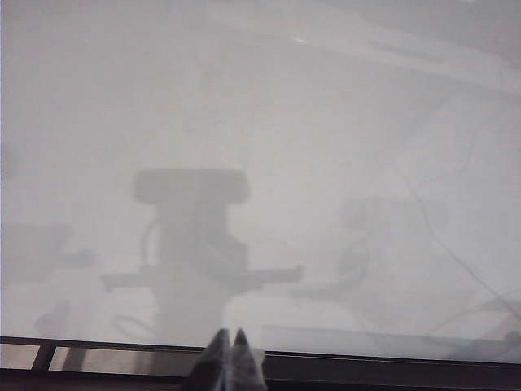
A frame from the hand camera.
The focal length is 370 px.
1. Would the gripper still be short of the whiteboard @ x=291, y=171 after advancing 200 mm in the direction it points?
Yes
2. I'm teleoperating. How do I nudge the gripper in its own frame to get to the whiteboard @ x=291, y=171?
Right: 34 mm, down: 99 mm and forward: 316 mm
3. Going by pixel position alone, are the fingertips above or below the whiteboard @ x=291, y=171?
Below
